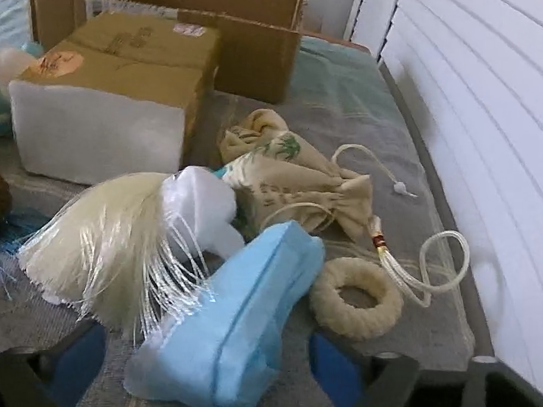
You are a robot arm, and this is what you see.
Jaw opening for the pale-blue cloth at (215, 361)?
3.9 cm
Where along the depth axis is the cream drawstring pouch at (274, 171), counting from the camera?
20.9 cm
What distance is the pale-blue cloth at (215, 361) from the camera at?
13.7 cm
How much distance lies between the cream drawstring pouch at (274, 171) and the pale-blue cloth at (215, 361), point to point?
10.4 cm
